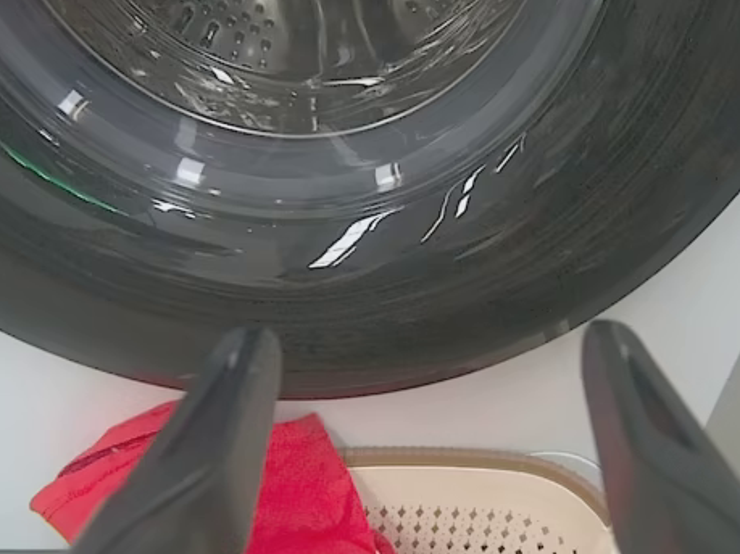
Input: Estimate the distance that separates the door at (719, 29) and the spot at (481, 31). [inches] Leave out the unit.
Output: 4.5
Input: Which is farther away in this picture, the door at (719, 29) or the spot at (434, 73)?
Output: spot at (434, 73)
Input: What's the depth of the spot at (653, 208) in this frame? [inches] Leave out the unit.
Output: 14.2
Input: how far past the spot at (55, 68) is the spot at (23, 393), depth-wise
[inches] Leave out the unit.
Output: 3.5
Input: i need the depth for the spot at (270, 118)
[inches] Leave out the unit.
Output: 16.5
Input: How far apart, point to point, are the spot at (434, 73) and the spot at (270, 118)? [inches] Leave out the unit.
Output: 3.6
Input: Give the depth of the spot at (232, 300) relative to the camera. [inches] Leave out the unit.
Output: 15.5
